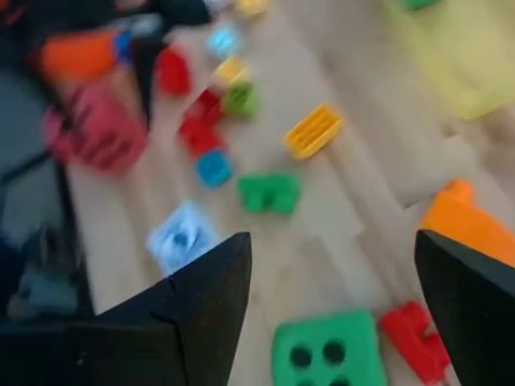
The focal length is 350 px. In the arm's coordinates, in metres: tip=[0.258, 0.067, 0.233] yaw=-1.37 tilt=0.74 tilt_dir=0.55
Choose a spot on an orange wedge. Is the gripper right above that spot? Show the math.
Orange wedge: pixel (476, 232)
Where the gripper would land: (396, 290)
Error right in the picture ≈ 0.072 m
Error up in the picture ≈ 0.044 m
Picture right, in the arm's axes = (cos(yaw), sin(yaw)) = (cos(-1.37), sin(-1.37)) = (0.199, -0.980)
Picture up, in the arm's axes = (-sin(yaw), cos(yaw)) = (0.980, 0.199)
Move = error right × picture right + error up × picture up = 0.072 × (0.199, -0.980) + 0.044 × (0.980, 0.199) = (0.057, -0.062) m
Goal = tip + move = (0.258, 0.067) + (0.057, -0.062) = (0.315, 0.005) m
Length of the move = √(0.057² + (-0.062)²) = 0.084 m
Lined up (within 0.02 m)? 0.084 ≥ 0.02, so no
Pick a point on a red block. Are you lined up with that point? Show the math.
Red block: pixel (417, 338)
Where the gripper would land: (396, 290)
Error right in the picture ≈ 0.016 m
Error up in the picture ≈ -0.040 m
Picture right, in the arm's axes = (cos(yaw), sin(yaw)) = (cos(-1.37), sin(-1.37)) = (0.199, -0.980)
Picture up, in the arm's axes = (-sin(yaw), cos(yaw)) = (0.980, 0.199)
Move = error right × picture right + error up × picture up = 0.016 × (0.199, -0.980) + (-0.040) × (0.980, 0.199) = (-0.036, -0.024) m
Goal = tip + move = (0.258, 0.067) + (-0.036, -0.024) = (0.222, 0.043) m
Length of the move = √((-0.036)² + (-0.024)²) = 0.043 m
Lined up (within 0.02 m)? 0.043 ≥ 0.02, so no
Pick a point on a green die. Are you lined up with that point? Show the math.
Green die: pixel (326, 349)
Where the gripper would land: (396, 290)
Error right in the picture ≈ -0.049 m
Error up in the picture ≈ -0.045 m
Picture right, in the arm's axes = (cos(yaw), sin(yaw)) = (cos(-1.37), sin(-1.37)) = (0.199, -0.980)
Picture up, in the arm's axes = (-sin(yaw), cos(yaw)) = (0.980, 0.199)
Move = error right × picture right + error up × picture up = -0.049 × (0.199, -0.980) + (-0.045) × (0.980, 0.199) = (-0.054, 0.039) m
Goal = tip + move = (0.258, 0.067) + (-0.054, 0.039) = (0.204, 0.106) m
Length of the move = √((-0.054)² + 0.039²) = 0.067 m
Lined up (within 0.02 m)? 0.067 ≥ 0.02, so no
